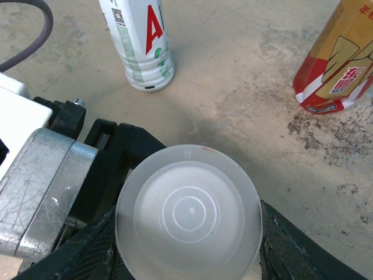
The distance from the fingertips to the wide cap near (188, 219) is 0.3 inches.
